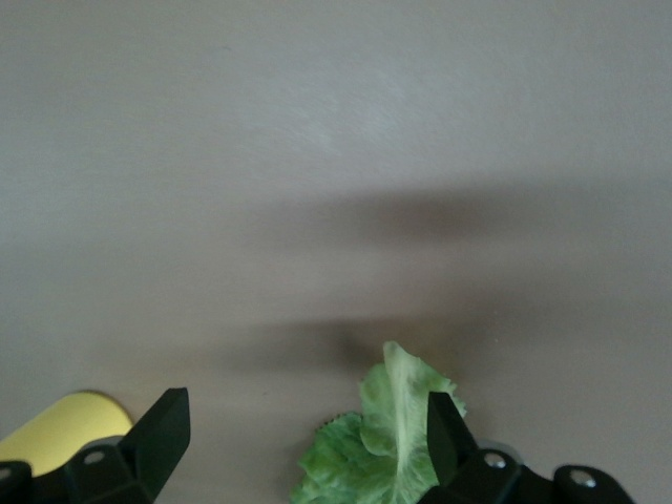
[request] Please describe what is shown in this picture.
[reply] The picture shows a green, lettuce-like leaf and a smooth yellow rounded object near two black gripper fingers, against a plain greyish surface with soft shadows.
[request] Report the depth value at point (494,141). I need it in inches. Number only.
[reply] 8.2
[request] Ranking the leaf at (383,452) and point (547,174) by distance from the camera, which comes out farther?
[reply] leaf at (383,452)
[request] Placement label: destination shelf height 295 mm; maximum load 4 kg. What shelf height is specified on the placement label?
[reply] The specified shelf height is 295 mm.
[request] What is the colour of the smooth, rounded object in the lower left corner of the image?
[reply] The object is yellow.
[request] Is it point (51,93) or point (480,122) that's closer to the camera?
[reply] point (480,122)
